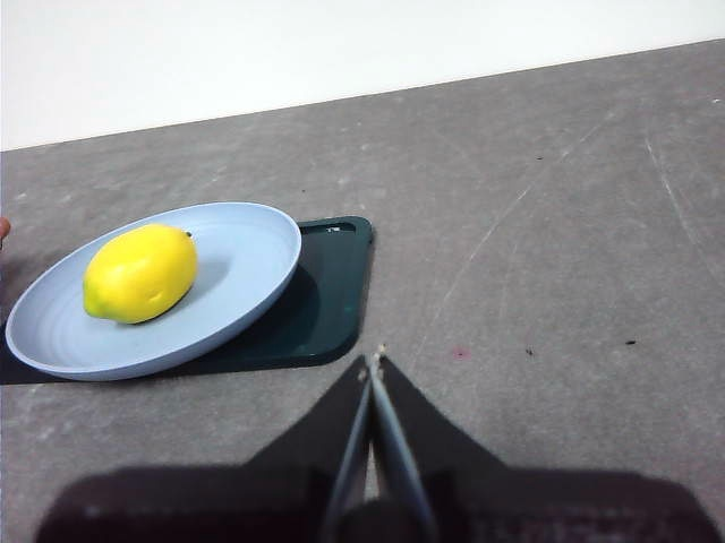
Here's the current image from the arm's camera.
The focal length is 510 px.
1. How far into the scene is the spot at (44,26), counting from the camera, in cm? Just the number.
67.6
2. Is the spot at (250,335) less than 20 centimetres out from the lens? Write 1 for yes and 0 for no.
0
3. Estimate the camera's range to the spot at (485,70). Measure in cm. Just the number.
68.8
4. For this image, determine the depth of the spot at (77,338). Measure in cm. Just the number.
34.1
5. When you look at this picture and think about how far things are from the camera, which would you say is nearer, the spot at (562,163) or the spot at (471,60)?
spot at (562,163)
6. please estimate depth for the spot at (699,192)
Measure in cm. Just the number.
37.5
